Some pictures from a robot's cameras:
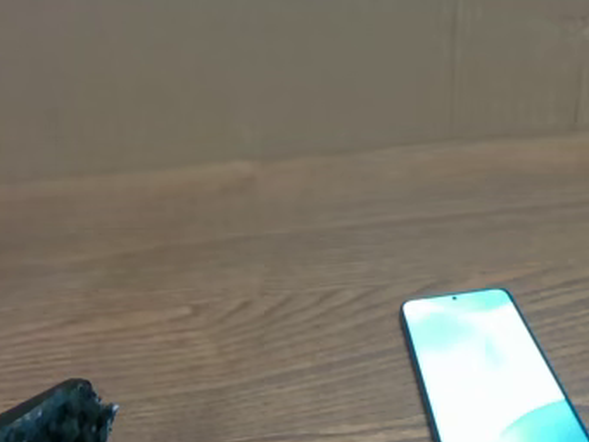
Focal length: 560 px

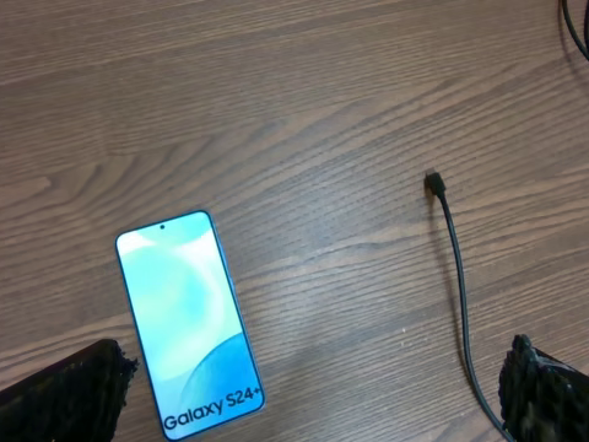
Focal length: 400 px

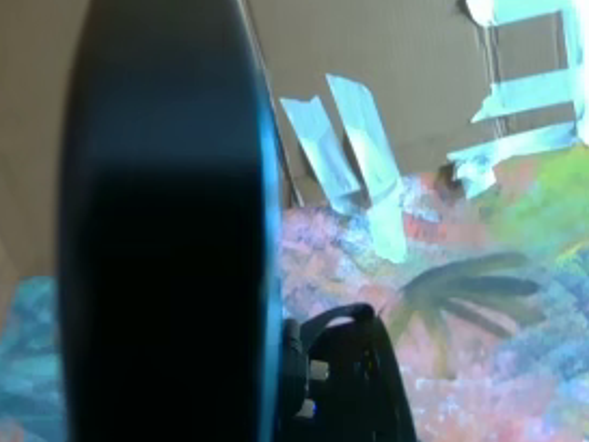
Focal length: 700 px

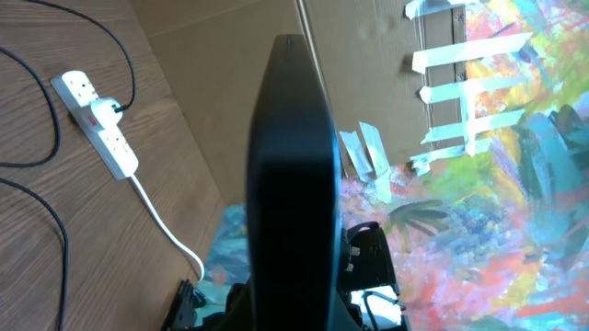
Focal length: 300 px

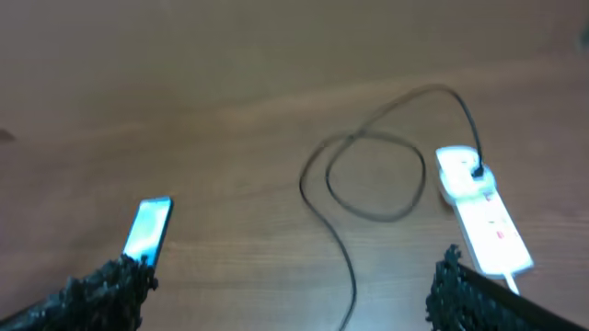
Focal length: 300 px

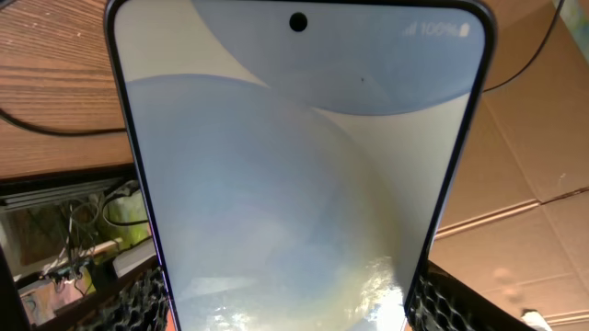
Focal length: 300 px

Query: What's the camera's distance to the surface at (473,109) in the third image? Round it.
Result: Around 103 centimetres.
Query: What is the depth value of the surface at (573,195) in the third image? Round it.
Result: 113 centimetres.
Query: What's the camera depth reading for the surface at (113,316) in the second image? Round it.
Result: 31 centimetres.
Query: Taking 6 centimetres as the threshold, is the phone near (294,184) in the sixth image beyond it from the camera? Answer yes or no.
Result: Yes.
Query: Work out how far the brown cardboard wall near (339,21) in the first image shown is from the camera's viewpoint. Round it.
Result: Looks like 56 centimetres.
